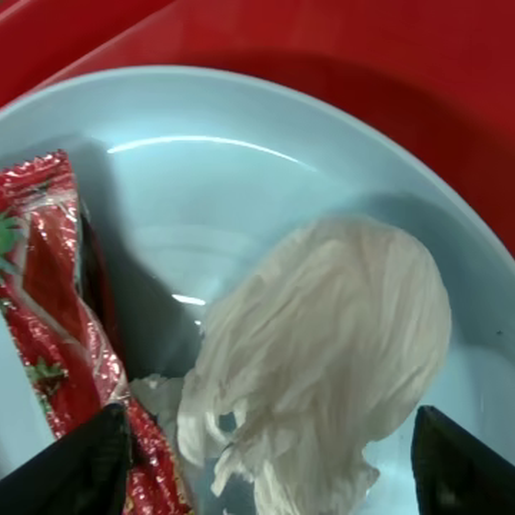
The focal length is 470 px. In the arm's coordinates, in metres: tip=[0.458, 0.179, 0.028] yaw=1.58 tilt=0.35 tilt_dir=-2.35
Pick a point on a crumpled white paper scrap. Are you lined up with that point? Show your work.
Crumpled white paper scrap: pixel (318, 351)
Spot straight below the gripper: (270, 423)
Gap right in the picture: about 0.008 m
Gap up in the picture: about 0.014 m
Picture right, in the arm's axes = (cos(yaw), sin(yaw)) = (cos(1.58), sin(1.58)) = (-0.009, 1.000)
Picture up, in the arm's axes = (-sin(yaw), cos(yaw)) = (-1.000, -0.009)
Move = gap right * picture right + gap up * picture up = 0.008 * (-0.009, 1.000) + 0.014 * (-1.000, -0.009) = (-0.014, 0.008) m
Target = tip + move = (0.458, 0.179) + (-0.014, 0.008) = (0.444, 0.187) m
Distance to move = sqrt((-0.014)^2 + 0.008^2) = 0.016 m
Lined up (within 0.02 m)? 0.016 < 0.02, so yes
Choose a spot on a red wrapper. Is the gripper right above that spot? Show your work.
Red wrapper: pixel (53, 322)
Spot straight below the gripper: (270, 423)
Gap right in the picture: about -0.063 m
Gap up in the picture: about 0.013 m
Picture right, in the arm's axes = (cos(yaw), sin(yaw)) = (cos(1.58), sin(1.58)) = (-0.009, 1.000)
Picture up, in the arm's axes = (-sin(yaw), cos(yaw)) = (-1.000, -0.009)
Move = gap right * picture right + gap up * picture up = -0.063 * (-0.009, 1.000) + 0.013 * (-1.000, -0.009) = (-0.012, -0.063) m
Target = tip + move = (0.458, 0.179) + (-0.012, -0.063) = (0.446, 0.116) m
Distance to move = sqrt((-0.012)^2 + (-0.063)^2) = 0.064 m
Lined up (within 0.02 m)? 0.064 >= 0.02, so no
